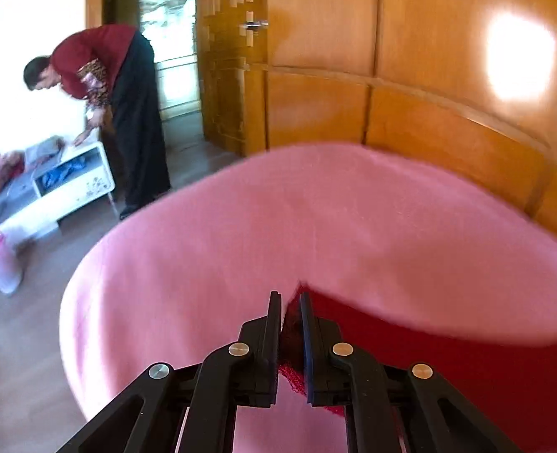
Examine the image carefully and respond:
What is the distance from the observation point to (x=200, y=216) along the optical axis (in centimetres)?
27.7

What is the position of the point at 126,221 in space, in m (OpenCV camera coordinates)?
(-0.183, -0.007, 0.271)

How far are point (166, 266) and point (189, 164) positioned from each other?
1.647 metres

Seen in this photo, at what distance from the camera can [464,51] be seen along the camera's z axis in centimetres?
26.8

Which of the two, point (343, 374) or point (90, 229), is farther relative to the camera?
point (90, 229)

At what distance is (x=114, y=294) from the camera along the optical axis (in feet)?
0.649

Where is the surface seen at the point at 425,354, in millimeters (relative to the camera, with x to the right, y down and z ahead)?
(109, 95, 154)

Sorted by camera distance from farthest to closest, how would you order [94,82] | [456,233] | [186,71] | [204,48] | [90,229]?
1. [186,71]
2. [204,48]
3. [90,229]
4. [94,82]
5. [456,233]

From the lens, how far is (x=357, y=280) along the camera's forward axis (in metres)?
0.218

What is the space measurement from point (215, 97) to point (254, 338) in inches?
75.44

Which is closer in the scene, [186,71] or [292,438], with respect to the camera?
[292,438]

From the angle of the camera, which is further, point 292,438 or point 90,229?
point 90,229

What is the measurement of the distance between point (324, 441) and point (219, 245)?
0.632 ft

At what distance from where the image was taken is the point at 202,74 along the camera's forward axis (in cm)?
169.7

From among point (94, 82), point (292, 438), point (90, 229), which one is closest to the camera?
point (292, 438)

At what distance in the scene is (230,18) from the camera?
113.3 cm

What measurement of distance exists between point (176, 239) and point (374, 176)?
0.277 metres

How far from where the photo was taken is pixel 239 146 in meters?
1.694

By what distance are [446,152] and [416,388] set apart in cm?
46.6

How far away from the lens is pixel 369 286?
0.213 meters

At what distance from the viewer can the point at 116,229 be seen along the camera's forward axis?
263 mm

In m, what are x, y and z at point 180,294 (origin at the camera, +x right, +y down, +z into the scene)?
(-0.084, 0.056, 0.203)

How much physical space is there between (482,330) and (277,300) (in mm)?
198
